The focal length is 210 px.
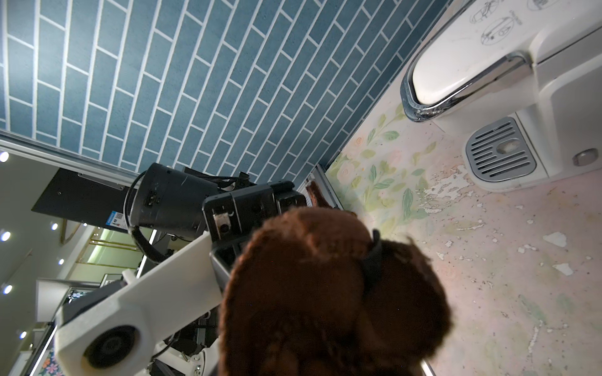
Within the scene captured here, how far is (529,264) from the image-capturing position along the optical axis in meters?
0.292

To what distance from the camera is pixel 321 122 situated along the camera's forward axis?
2.218 feet

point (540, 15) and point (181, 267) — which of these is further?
point (540, 15)

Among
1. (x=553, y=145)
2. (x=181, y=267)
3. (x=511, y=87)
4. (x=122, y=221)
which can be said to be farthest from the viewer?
(x=122, y=221)

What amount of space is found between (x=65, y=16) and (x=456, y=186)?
0.810m

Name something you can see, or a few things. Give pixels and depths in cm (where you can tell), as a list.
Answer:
- white machine (488, 64): 18.3 cm
- cloth (309, 293)

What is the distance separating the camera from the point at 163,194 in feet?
0.546

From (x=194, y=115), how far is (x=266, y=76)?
220mm

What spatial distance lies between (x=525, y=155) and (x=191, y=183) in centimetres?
44.7

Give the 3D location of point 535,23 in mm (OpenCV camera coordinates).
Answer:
(179, -125, 163)

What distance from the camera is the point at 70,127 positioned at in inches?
20.81

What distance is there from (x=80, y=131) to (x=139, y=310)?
69.6 centimetres

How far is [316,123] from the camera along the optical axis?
676 millimetres

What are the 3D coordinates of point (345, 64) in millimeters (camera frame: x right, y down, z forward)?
(117, -342, 590)

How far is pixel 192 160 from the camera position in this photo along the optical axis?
25.66 inches

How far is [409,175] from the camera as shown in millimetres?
471

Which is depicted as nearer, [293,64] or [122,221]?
[293,64]

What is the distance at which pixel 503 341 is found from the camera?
0.289m
